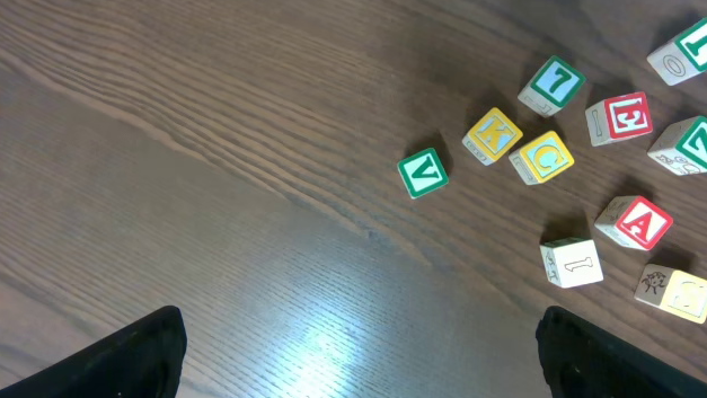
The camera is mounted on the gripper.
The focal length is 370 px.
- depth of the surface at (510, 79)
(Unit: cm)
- Roughly 30.1 centimetres.
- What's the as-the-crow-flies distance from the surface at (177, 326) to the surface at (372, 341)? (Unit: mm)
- 241 millimetres or so.
